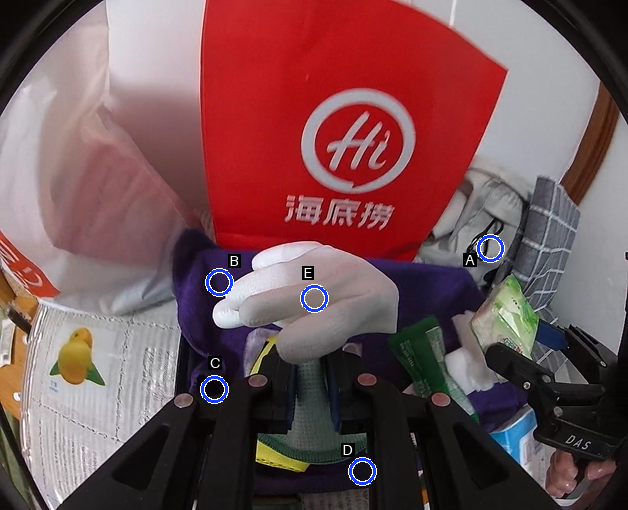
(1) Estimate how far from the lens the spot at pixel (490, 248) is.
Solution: Approximately 26 centimetres
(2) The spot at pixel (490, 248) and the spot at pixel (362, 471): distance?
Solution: Approximately 30 centimetres
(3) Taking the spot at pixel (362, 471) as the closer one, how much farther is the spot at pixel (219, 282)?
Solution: Approximately 8 centimetres
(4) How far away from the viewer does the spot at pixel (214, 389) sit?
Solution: Approximately 16 centimetres
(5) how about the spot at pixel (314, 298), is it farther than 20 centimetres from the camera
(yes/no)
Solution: No
